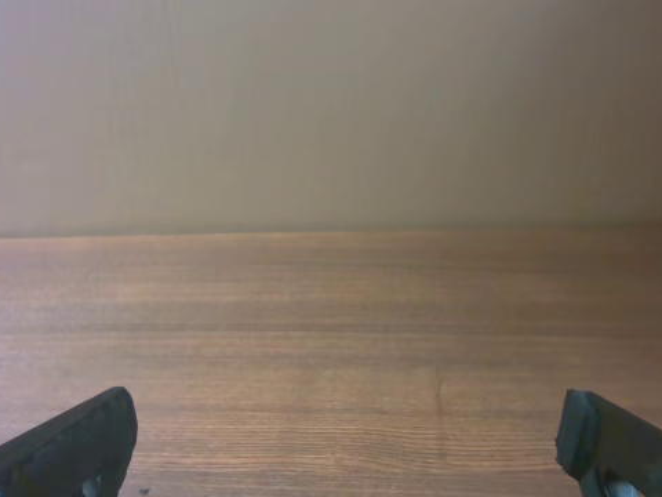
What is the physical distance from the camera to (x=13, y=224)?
2.209ft

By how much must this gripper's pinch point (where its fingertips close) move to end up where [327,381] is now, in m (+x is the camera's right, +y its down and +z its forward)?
(-0.007, 0.073, 0.268)

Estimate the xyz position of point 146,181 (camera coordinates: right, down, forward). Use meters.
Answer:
(-0.255, -0.093, 0.635)

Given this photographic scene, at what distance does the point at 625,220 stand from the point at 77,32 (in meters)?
0.767

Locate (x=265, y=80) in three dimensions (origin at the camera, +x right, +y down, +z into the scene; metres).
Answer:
(-0.082, -0.212, 0.568)

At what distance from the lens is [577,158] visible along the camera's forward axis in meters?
0.584

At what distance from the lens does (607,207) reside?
611 millimetres

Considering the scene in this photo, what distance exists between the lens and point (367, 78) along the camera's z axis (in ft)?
1.838

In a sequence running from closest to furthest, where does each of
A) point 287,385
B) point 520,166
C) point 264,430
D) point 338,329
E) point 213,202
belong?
point 264,430
point 287,385
point 338,329
point 520,166
point 213,202

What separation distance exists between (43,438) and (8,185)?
28.22 inches

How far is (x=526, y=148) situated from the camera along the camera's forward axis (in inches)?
22.99

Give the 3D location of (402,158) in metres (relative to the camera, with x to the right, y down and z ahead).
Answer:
(0.097, -0.122, 0.601)

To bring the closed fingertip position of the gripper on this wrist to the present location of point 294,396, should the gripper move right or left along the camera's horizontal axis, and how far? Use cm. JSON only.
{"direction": "left", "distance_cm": 3.3}

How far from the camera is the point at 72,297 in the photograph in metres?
0.506

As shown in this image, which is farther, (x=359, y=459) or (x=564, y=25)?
(x=564, y=25)

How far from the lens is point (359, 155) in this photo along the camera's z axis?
60.3cm

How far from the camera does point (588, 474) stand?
0.083m

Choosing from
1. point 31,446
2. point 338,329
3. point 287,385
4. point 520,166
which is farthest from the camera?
point 520,166

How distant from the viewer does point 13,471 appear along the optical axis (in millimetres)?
63

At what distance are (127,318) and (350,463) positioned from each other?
285 mm

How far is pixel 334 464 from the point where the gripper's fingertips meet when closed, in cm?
22.6

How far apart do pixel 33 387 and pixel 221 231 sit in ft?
1.075

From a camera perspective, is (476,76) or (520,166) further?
(520,166)

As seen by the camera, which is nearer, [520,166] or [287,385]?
[287,385]

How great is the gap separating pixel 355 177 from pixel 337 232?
0.263 ft

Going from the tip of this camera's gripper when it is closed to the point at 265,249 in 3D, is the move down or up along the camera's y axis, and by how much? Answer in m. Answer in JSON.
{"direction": "up", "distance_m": 0.034}

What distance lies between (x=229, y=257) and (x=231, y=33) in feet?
0.898
